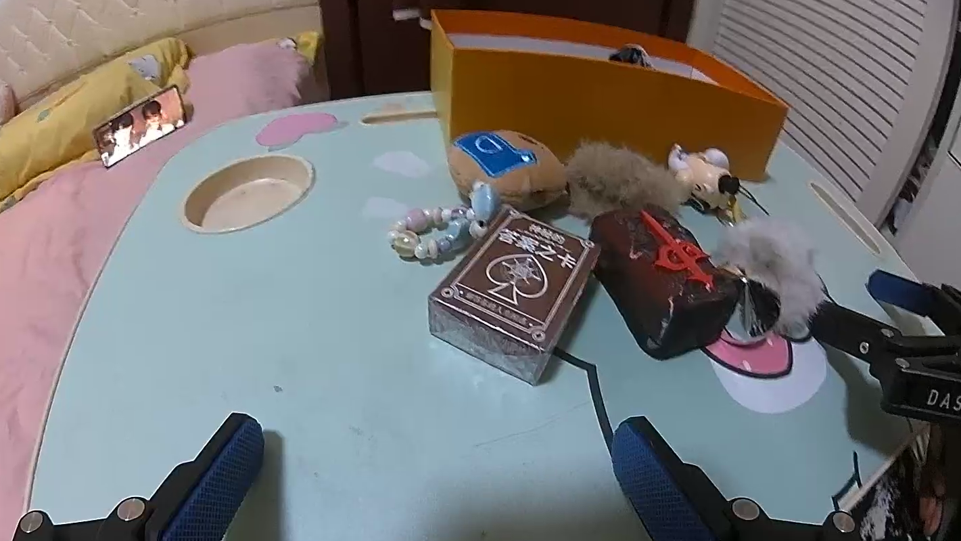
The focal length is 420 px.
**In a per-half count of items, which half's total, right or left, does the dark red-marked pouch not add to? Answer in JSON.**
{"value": "left"}

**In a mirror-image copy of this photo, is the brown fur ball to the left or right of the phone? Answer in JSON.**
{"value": "left"}

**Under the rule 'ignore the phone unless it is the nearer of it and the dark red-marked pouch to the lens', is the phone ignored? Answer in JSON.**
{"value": "yes"}

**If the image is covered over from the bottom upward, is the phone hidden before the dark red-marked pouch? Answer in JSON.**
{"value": "no"}

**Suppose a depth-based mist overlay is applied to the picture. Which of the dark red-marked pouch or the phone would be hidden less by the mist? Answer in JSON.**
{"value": "the dark red-marked pouch"}

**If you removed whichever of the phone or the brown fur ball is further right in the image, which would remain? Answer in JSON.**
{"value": "the phone"}

